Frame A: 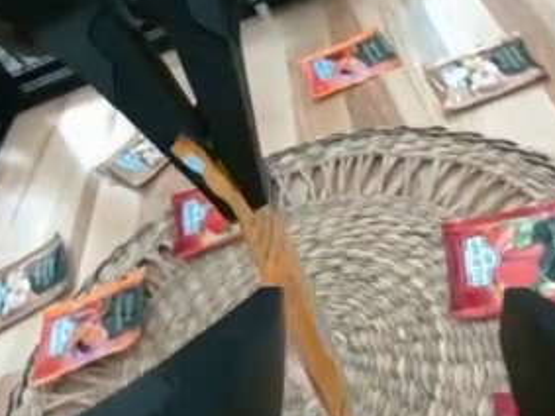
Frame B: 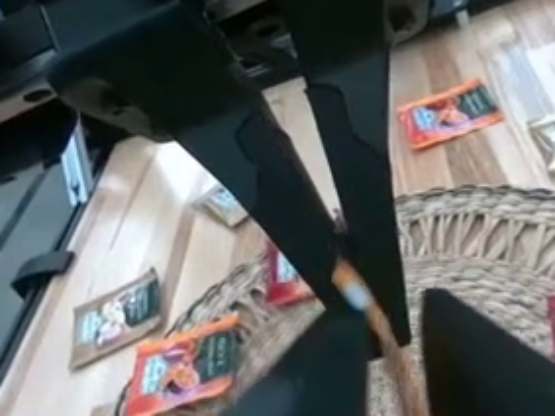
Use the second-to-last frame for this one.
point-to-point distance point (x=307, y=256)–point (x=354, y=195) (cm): 5
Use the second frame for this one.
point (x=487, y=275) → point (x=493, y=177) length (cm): 10
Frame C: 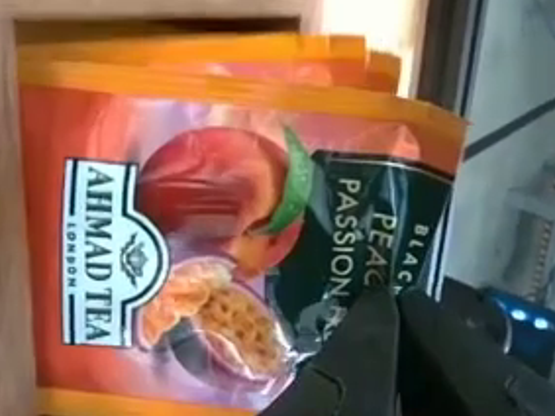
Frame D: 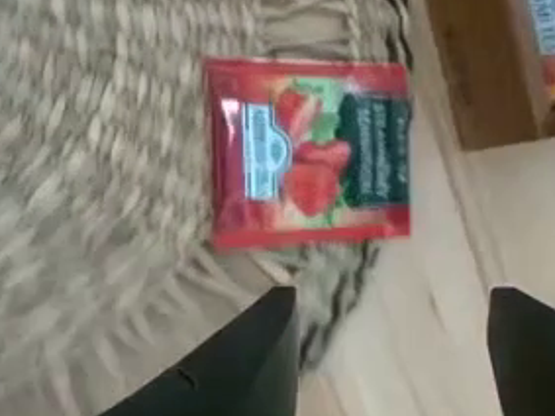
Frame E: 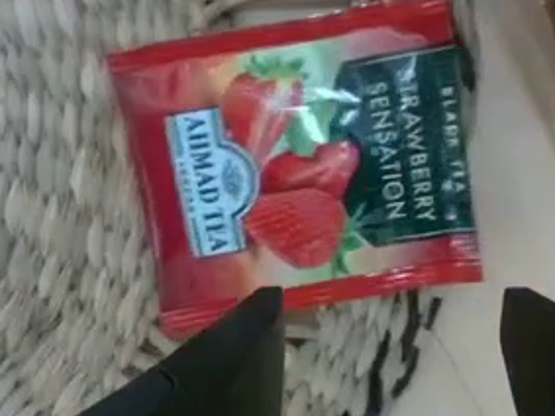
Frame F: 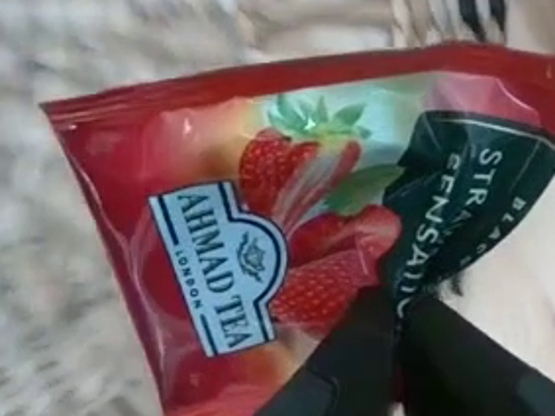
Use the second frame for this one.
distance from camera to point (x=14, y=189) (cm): 295
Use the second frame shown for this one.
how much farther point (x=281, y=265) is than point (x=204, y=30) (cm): 33
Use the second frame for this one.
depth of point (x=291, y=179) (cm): 12
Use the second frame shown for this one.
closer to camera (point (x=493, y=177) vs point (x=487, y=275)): point (x=487, y=275)
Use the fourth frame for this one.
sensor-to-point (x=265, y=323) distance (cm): 9
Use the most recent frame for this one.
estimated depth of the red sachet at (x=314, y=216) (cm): 10
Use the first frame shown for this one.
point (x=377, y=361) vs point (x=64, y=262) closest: point (x=377, y=361)
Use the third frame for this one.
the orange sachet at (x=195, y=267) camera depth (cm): 11
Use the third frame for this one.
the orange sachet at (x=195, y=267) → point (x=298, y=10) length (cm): 5
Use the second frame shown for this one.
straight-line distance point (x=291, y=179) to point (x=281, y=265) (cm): 33
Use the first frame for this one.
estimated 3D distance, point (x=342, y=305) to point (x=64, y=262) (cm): 24
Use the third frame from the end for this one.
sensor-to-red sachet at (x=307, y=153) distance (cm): 23
